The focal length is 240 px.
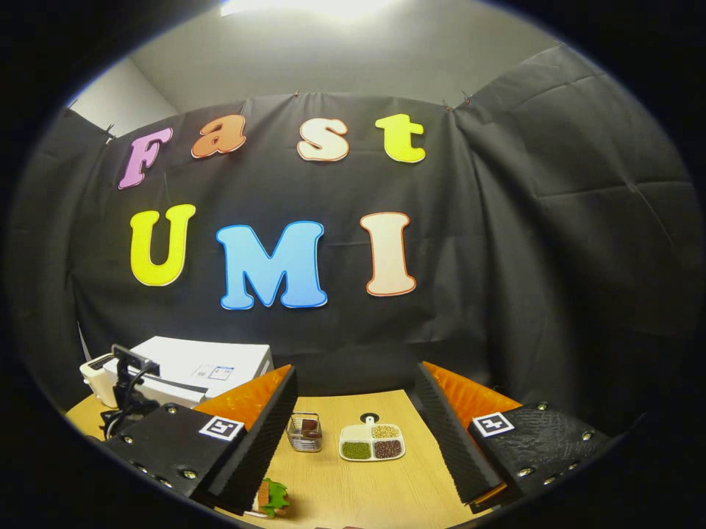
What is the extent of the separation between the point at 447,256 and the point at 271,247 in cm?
58.1

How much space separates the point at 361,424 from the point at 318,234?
0.654m

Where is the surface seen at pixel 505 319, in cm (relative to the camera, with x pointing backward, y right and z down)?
(-60.1, 47.4, 19.3)

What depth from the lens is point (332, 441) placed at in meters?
0.428

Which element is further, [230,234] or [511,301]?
[230,234]

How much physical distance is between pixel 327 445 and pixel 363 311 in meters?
0.477

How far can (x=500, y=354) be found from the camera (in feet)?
1.990

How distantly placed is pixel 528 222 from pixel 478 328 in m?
0.429

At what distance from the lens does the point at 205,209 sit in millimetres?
645

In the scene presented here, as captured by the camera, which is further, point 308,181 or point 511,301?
point 308,181

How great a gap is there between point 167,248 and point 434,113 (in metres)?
1.202

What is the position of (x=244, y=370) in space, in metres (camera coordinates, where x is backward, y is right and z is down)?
(-0.440, -0.245, 0.270)

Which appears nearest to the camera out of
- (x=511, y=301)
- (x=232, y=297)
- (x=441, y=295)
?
(x=511, y=301)

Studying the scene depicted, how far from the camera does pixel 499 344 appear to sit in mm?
616

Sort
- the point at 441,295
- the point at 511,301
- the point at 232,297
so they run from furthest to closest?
the point at 441,295, the point at 232,297, the point at 511,301

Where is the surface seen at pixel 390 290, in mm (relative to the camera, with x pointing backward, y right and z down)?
(-749, 120, 95)

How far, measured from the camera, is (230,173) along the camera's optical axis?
662 millimetres

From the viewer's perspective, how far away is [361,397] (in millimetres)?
669

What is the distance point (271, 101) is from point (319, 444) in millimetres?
1288

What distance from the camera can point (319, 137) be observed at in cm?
72.6

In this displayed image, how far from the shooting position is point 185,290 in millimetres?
626

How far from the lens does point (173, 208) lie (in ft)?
2.006
